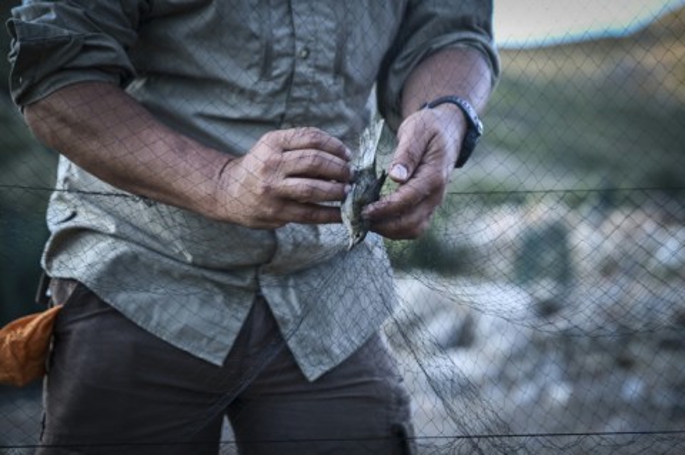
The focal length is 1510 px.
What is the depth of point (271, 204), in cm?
128.7
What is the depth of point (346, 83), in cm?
143.6
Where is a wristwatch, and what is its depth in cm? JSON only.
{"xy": [470, 124], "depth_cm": 145.9}
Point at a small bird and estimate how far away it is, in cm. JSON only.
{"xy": [363, 184], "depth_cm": 130.7}
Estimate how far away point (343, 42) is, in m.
1.418
